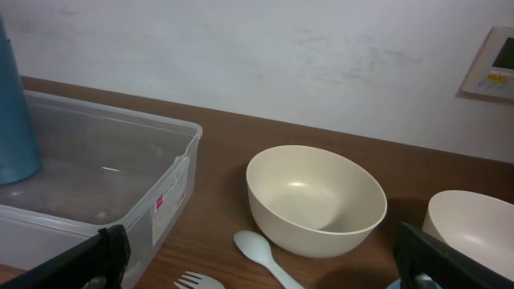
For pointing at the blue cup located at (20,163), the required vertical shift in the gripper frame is down.
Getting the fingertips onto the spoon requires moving 0.3 centimetres to the left, 15.4 centimetres down and 14.8 centimetres forward.
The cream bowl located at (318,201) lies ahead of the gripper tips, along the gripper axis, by 23.9 centimetres.
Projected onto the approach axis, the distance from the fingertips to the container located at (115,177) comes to 24.5 centimetres.
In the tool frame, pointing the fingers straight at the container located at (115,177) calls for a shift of 20.2 centimetres to the left and 12.7 centimetres down.
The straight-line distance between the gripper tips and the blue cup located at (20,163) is 39.1 centimetres.
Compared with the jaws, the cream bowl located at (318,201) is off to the right.
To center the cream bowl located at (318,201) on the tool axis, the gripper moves 9.1 centimetres to the right and 16.3 centimetres down.
